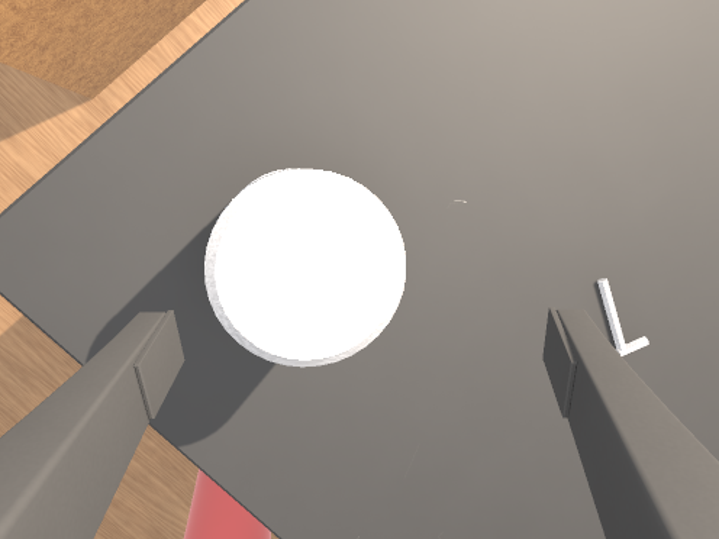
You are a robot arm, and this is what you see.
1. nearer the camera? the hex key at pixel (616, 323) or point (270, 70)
Point (270, 70), by the look of it.
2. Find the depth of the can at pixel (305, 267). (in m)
Its depth is about 0.217 meters.
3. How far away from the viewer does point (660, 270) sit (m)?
Somewhere near 0.362 meters.
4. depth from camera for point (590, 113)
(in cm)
Close to 33.9 centimeters.
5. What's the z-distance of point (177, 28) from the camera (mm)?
That's 1144 millimeters.
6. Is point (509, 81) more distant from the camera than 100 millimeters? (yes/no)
yes
